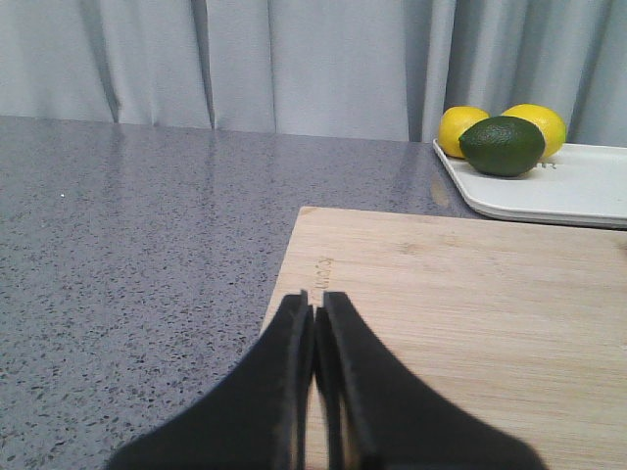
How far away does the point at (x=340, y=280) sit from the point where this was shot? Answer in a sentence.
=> I'd estimate 28.1 centimetres.
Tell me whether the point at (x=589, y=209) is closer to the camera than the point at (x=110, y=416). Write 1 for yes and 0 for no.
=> 0
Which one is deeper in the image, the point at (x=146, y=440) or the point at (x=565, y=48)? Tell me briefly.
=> the point at (x=565, y=48)
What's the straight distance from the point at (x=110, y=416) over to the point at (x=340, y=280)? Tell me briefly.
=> About 13.6 centimetres.
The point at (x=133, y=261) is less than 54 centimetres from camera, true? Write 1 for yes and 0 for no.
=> 1
